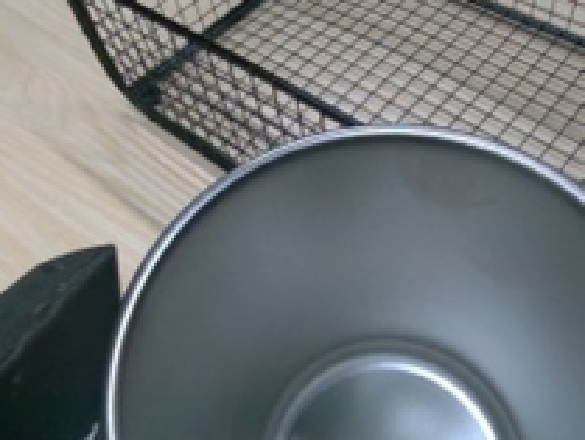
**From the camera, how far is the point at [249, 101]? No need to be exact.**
37 cm.

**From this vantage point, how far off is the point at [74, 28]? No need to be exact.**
44 cm.

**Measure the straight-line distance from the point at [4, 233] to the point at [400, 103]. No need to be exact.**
24 cm.

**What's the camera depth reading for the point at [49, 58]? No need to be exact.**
43 cm.

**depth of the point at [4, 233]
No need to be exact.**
34 cm.

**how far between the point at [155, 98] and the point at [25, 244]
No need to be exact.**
12 cm.

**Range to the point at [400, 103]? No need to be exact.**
35 cm.

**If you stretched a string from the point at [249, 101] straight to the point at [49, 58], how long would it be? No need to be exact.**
16 cm.

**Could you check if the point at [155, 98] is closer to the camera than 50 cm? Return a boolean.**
True

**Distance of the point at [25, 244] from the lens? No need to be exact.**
34 cm.

